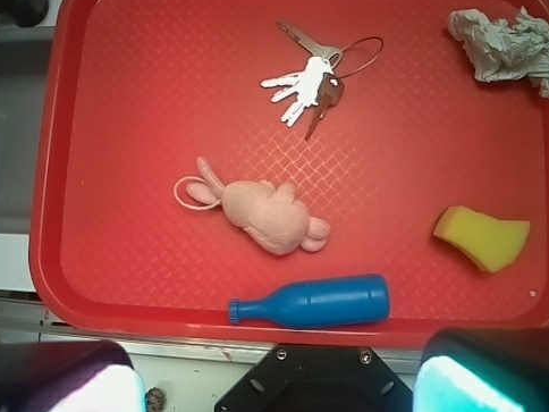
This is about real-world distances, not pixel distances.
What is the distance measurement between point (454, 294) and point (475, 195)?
7.7 cm

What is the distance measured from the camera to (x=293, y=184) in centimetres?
28.7

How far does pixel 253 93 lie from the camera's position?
299 millimetres

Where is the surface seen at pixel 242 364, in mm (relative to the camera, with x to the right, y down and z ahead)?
(-24, 118, 272)

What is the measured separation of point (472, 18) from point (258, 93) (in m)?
0.17

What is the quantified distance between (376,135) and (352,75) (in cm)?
5.2

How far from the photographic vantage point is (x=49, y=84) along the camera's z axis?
0.29 m

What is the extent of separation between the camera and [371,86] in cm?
29.7

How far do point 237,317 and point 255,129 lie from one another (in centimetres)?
14.2

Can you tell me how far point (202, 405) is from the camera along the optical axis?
268 millimetres

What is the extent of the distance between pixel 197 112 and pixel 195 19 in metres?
0.08

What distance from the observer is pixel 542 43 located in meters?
0.25

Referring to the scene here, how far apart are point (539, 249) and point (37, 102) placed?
429mm

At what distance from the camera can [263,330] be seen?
10.22 inches

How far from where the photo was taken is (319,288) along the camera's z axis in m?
0.26

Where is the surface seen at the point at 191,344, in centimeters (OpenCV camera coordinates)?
(-6.3, 10.4, 27.4)

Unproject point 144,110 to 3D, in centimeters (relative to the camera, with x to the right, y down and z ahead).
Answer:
(-10.4, -7.7, 30.0)

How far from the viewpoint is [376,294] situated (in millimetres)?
251
